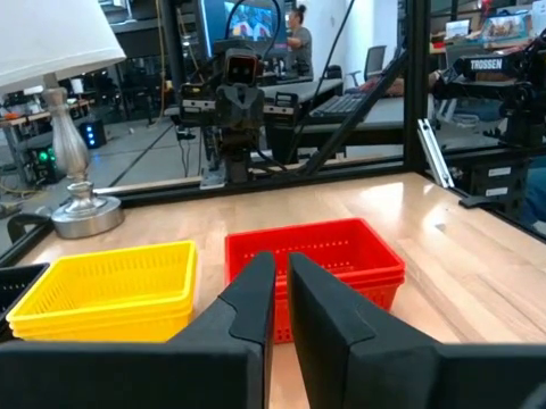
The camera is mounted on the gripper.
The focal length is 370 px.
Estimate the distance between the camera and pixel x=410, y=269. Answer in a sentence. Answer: From the viewpoint of this photo, pixel x=410, y=269 is 0.432 m away.
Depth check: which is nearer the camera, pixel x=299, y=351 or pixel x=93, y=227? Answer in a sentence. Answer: In this photo, of pixel x=299, y=351 and pixel x=93, y=227, the one closer to the camera is pixel x=299, y=351.
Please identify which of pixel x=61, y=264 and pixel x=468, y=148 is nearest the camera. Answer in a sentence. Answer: In the comparison between pixel x=61, y=264 and pixel x=468, y=148, the closer to the camera is pixel x=61, y=264.
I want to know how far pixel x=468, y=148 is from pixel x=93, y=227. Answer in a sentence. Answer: Pixel x=93, y=227 lies at a distance from pixel x=468, y=148 of about 0.794 m.
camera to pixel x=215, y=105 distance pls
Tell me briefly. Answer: In camera coordinates, pixel x=215, y=105 has a depth of 0.548 m.
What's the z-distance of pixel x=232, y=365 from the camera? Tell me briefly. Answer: Along the camera's viewing axis, pixel x=232, y=365 is 0.035 m out.
